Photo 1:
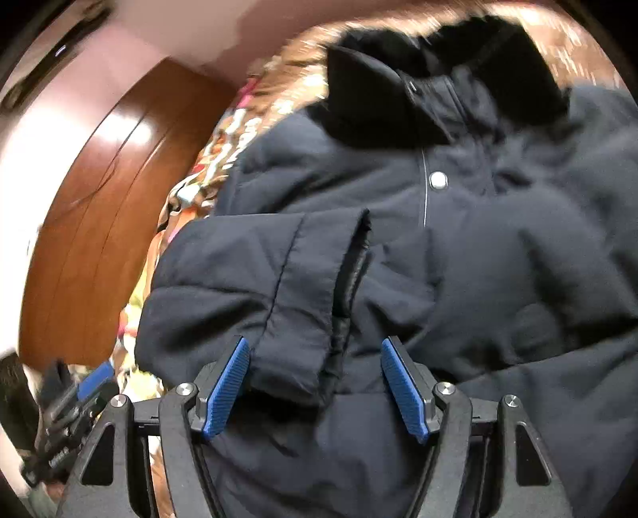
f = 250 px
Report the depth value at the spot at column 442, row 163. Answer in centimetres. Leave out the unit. 14.8
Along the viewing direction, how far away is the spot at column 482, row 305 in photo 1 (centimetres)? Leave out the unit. 10.2
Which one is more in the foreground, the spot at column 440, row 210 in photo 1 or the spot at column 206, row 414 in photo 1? spot at column 206, row 414 in photo 1
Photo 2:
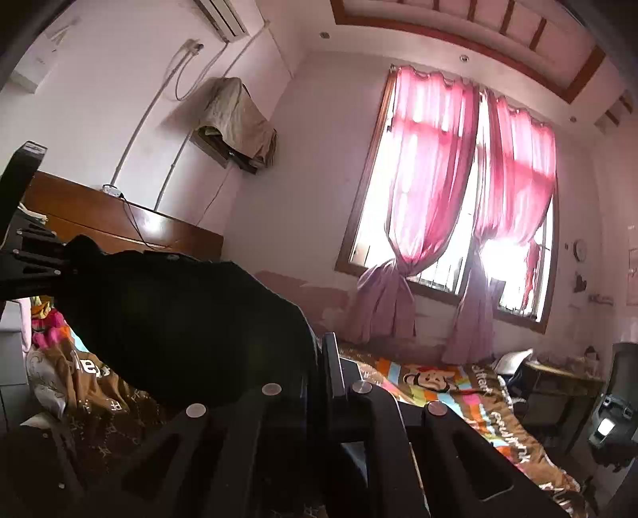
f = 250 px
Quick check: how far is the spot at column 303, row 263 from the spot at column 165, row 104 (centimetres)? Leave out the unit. 135.3
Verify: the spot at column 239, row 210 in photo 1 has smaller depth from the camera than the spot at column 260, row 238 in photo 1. Nope.
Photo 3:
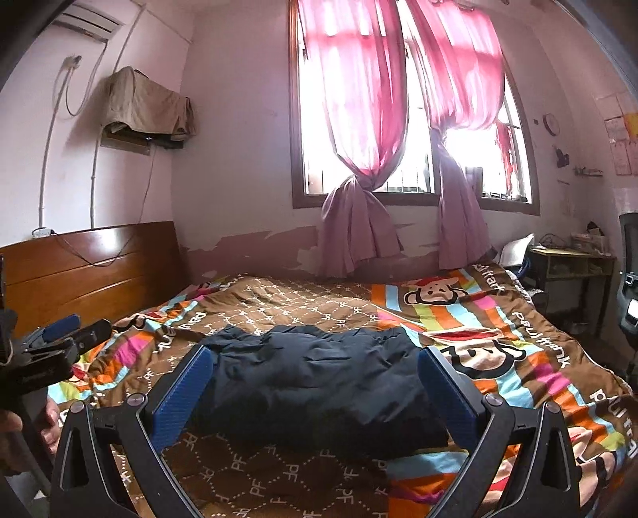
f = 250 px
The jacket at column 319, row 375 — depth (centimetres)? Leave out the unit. 38.4
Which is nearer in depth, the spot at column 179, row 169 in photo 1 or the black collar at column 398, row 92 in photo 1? black collar at column 398, row 92 in photo 1
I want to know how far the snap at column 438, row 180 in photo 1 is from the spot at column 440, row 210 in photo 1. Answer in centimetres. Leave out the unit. 2.6
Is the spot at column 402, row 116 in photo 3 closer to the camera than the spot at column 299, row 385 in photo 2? Nope.
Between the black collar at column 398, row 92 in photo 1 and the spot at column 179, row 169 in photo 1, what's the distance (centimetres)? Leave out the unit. 93.0
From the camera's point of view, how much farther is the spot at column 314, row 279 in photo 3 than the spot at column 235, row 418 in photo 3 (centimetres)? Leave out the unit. 106.9
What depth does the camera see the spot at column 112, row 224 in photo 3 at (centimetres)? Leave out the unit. 97.1
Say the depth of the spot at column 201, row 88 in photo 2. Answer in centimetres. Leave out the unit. 102.7
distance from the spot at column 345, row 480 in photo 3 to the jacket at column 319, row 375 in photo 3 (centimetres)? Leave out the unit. 19.1
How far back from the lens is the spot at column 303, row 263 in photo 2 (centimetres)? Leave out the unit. 167.4
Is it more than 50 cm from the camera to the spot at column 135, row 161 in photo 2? Yep.
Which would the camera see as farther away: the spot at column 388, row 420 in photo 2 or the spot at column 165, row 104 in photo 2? spot at column 165, row 104 in photo 2
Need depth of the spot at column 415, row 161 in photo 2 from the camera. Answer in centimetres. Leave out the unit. 146.2
